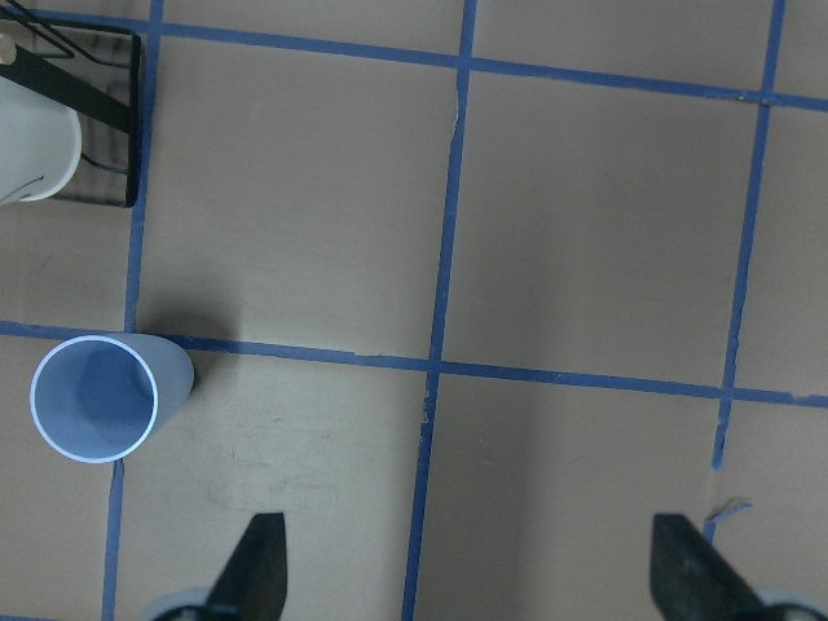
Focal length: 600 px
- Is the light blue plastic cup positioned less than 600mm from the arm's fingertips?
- yes
